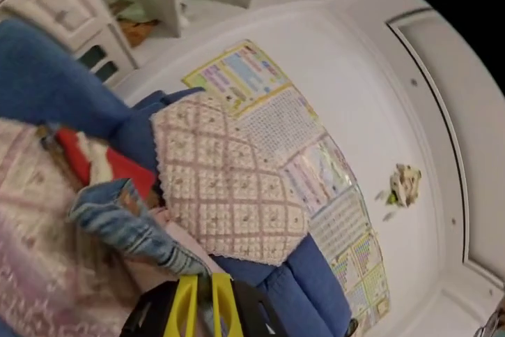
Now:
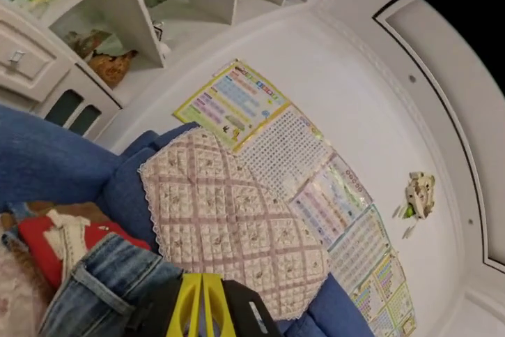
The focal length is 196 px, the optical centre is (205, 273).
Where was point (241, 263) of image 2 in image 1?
[231, 205]
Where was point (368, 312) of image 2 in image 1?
[344, 284]
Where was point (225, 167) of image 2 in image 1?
[225, 126]
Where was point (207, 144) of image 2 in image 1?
[211, 105]
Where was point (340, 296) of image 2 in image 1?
[319, 256]
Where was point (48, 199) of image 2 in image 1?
[74, 126]
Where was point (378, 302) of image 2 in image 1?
[354, 276]
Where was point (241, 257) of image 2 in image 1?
[231, 201]
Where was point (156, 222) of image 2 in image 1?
[161, 161]
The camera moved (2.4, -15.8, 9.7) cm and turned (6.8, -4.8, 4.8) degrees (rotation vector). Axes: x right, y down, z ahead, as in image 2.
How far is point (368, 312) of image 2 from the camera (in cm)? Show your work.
In image 1: (344, 284)
Lens distortion: too large to triangulate
Estimated depth ≈ 127.9 cm
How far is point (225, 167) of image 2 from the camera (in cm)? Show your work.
In image 1: (225, 126)
Lens distortion: too large to triangulate
Estimated depth ≈ 69.7 cm
